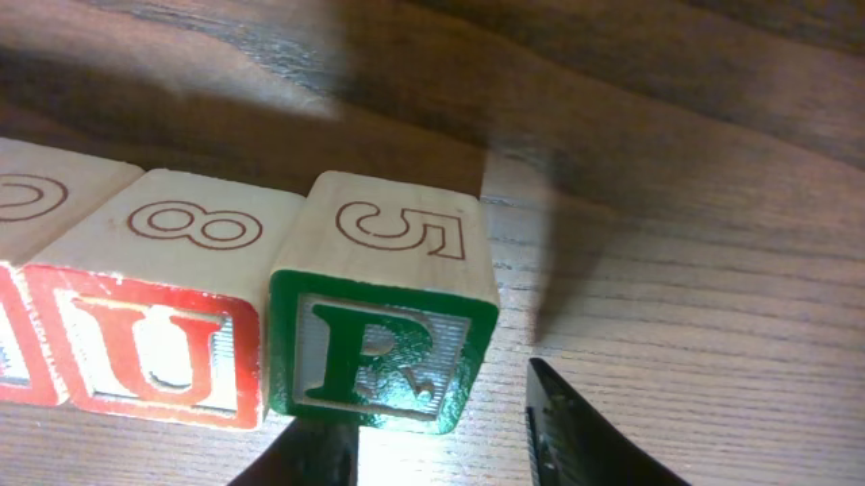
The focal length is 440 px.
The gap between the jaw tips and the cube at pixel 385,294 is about 1.9 inches.
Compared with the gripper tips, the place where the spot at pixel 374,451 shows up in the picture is lower.
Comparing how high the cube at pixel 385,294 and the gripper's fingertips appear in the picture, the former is higher.
